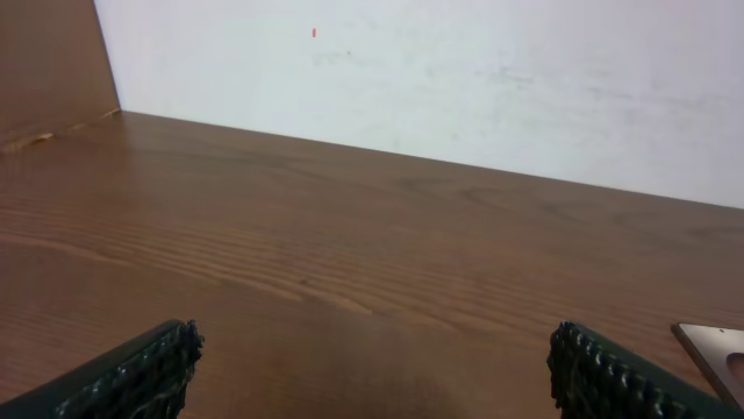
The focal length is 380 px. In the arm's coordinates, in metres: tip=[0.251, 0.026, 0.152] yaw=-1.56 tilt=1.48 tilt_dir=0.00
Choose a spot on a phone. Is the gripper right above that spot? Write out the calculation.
Phone: pixel (712, 350)
Where the gripper would land: below the image
Gap right in the image ≈ 0.305 m
Gap up in the image ≈ 0.147 m
Image right, in the arm's axes = (cos(yaw), sin(yaw)) = (cos(-1.56), sin(-1.56)) = (0.011, -1.000)
Image up, in the arm's axes = (-sin(yaw), cos(yaw)) = (1.000, 0.011)
Move = gap right × image right + gap up × image up = 0.305 × (0.011, -1.000) + 0.147 × (1.000, 0.011) = (0.150, -0.303) m
Goal = tip + move = (0.251, 0.026) + (0.150, -0.303) = (0.401, -0.277) m
Distance to move = √(0.150² + (-0.303)²) = 0.338 m
Lined up (within 0.02 m)? 0.338 ≥ 0.02, so no
